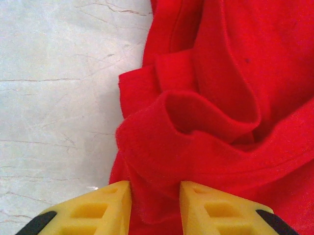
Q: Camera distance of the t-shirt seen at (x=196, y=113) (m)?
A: ~0.094m
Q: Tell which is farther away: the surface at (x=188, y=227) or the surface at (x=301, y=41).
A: the surface at (x=301, y=41)
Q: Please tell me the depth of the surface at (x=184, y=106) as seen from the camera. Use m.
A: ~0.095m
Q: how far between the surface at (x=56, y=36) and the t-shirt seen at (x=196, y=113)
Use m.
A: ~0.097m
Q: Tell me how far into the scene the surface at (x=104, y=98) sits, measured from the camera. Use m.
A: ~0.125m
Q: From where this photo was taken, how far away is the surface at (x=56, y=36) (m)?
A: ~0.118m
